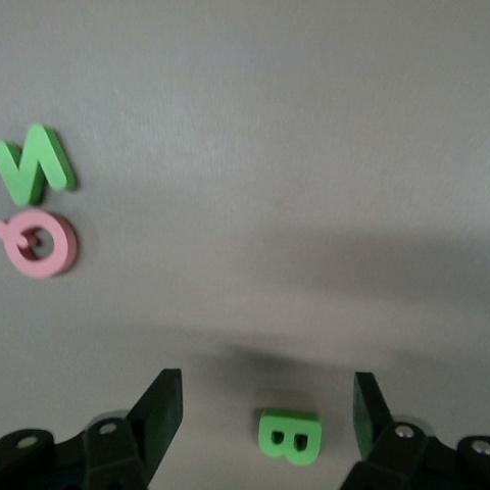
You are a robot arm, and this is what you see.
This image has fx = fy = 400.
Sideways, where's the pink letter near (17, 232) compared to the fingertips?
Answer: Close to 122 millimeters to the left.
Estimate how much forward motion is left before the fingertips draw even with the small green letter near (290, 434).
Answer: The small green letter near (290, 434) is 29 millimeters ahead.
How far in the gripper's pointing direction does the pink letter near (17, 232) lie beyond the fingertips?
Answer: Roughly 31 millimeters.
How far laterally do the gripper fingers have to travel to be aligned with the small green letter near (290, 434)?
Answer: Just about 9 millimeters to the right.
